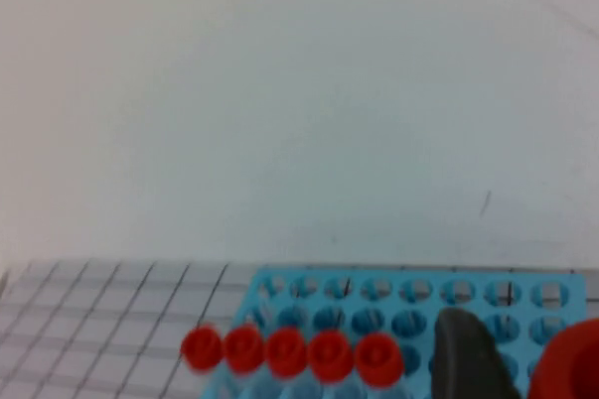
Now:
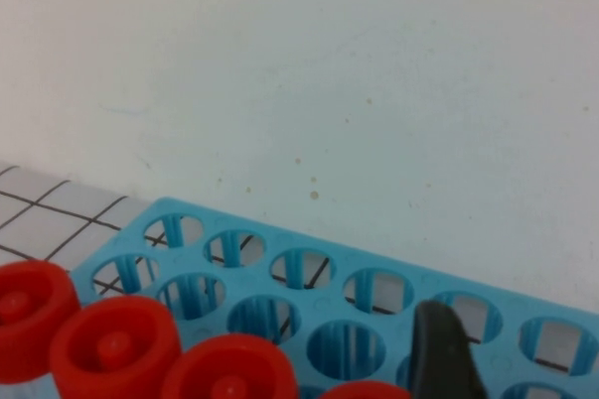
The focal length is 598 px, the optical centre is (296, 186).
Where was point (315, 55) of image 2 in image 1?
[337, 173]
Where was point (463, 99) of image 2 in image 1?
[407, 179]
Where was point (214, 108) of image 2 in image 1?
[295, 201]
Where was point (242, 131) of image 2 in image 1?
[312, 208]
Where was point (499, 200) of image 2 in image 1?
[438, 215]
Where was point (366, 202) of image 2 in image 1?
[380, 227]
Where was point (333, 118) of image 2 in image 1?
[353, 196]
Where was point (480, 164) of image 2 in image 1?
[424, 202]
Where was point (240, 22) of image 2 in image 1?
[299, 166]
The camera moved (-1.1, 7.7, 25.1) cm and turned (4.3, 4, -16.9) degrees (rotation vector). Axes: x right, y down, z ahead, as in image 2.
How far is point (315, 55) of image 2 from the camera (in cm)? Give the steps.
Same point in image 1: (337, 173)
Lens distortion: small
Corrected for the turn = (337, 173) rotated by (-4.3, -4, 16.9) degrees = (291, 224)
Parallax in y = 224 − 55 = 169 px
Pixels from centre = 224 − 186 = 38 px
Depth = (focal length × move down − pixels from centre × move ahead) / parallax = (598 × 7.7 − 38 × 25.1) / 169 = (4604.6 − 953.8) / 169 = 3650.8 / 169 = 21.6 cm
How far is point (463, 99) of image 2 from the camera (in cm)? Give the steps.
Same point in image 1: (407, 179)
Lens distortion: small
Corrected for the turn = (407, 179) rotated by (-4.3, -4, 16.9) degrees = (356, 249)
Parallax in y = 249 − 99 = 150 px
Pixels from centre = 249 − 186 = 63 px
Depth = (focal length × move down − pixels from centre × move ahead) / parallax = (598 × 7.7 − 63 × 25.1) / 150 = (4604.6 − 1581.3) / 150 = 3023.3 / 150 = 20.2 cm
